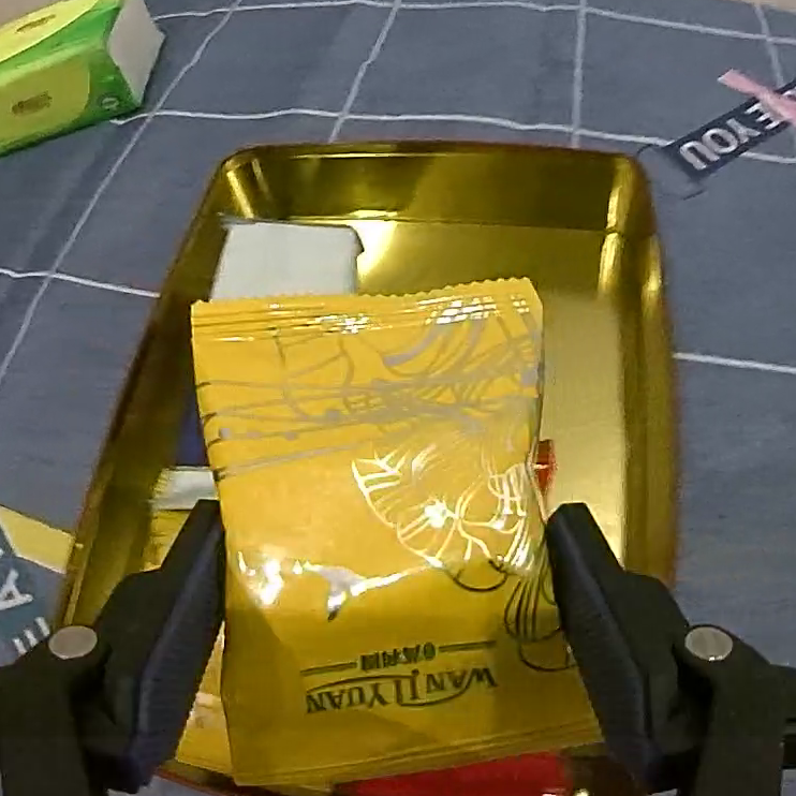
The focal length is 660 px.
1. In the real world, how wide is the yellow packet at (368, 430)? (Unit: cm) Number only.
5.4
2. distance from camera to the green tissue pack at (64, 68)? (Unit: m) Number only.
0.345
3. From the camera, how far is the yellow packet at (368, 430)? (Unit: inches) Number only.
4.6
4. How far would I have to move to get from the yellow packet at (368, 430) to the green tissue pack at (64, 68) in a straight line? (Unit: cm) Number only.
35.0
